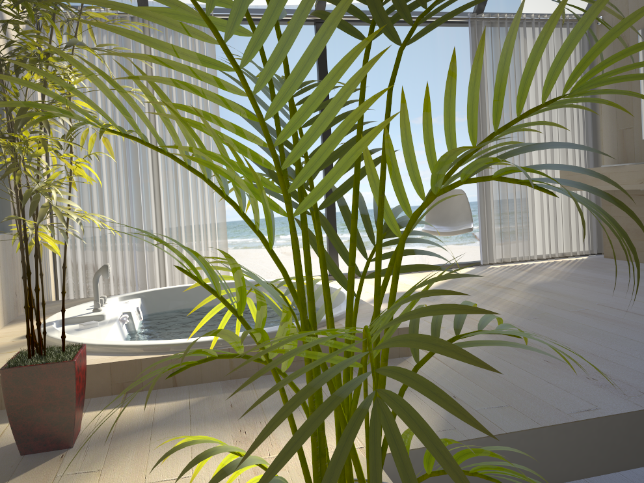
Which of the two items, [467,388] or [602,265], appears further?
[602,265]

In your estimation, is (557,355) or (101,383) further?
(557,355)

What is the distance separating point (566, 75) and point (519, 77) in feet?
1.54

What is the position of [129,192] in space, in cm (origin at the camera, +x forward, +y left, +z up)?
(410, 137, 35)

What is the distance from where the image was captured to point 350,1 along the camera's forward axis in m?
0.59

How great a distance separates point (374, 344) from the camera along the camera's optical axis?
0.80m

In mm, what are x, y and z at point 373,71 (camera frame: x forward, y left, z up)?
(14773, -1348, 4413)

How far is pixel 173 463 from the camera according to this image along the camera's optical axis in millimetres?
1605

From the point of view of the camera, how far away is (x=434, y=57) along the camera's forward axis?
1470 centimetres

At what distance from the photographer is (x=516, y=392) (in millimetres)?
1979

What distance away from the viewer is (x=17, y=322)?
3027mm

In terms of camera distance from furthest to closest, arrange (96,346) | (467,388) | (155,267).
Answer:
(155,267)
(96,346)
(467,388)

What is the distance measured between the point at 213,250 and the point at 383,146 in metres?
3.65

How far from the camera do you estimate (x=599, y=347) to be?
243 cm

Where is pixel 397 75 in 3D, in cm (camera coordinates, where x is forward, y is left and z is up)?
(1477, -197, 431)

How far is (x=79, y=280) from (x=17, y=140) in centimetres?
264

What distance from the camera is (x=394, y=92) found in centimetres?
1482

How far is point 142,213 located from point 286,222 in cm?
1077

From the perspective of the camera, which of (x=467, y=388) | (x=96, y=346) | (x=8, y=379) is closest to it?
(x=8, y=379)

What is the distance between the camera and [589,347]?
2.45 metres

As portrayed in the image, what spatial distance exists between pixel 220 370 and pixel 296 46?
13.5 meters

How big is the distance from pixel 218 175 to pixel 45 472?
1258 millimetres

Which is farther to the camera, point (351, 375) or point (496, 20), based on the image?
point (496, 20)
